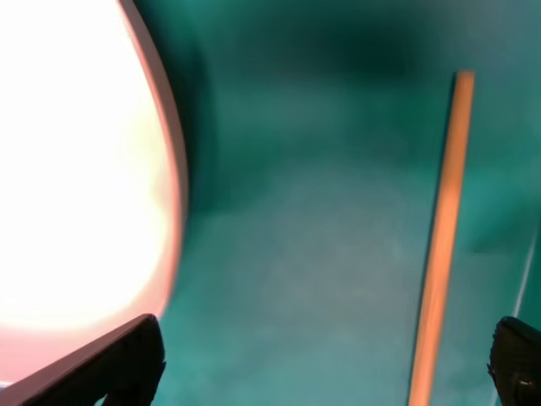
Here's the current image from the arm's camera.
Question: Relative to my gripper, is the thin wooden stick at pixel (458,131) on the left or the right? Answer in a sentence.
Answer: To reach the thin wooden stick at pixel (458,131), the hand has to go right.

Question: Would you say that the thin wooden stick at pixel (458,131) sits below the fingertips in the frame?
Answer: No.

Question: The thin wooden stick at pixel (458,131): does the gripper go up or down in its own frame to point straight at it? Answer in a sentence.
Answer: To aim directly at the thin wooden stick at pixel (458,131), the end effector must shift, in its own frame, up.

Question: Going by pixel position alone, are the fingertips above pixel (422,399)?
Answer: Yes.

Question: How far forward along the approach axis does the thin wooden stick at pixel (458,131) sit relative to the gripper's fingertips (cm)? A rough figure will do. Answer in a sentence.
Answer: The thin wooden stick at pixel (458,131) lies ahead of the gripper tips, along the gripper axis, by 3 centimetres.

